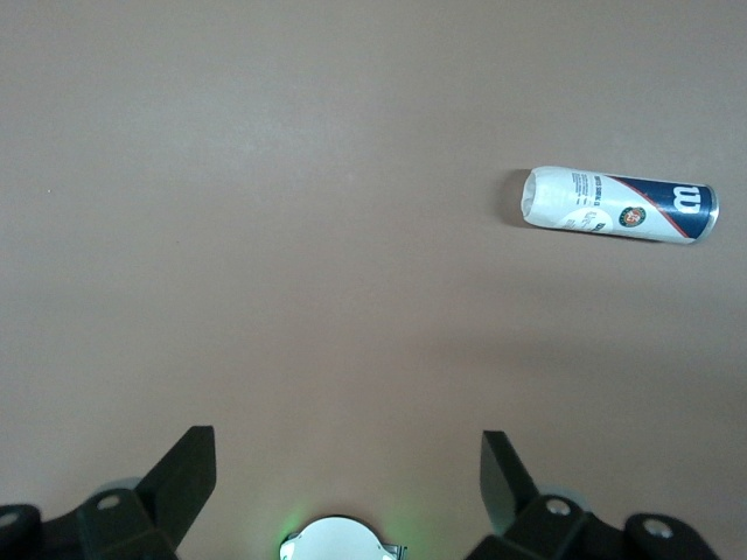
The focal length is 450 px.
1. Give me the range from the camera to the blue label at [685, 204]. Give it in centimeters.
53.1 cm
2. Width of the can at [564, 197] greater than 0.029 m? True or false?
true
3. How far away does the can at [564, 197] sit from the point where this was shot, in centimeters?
53.8 cm
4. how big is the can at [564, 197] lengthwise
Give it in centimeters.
22.5 cm
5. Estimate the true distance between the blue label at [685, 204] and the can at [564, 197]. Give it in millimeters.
143 mm
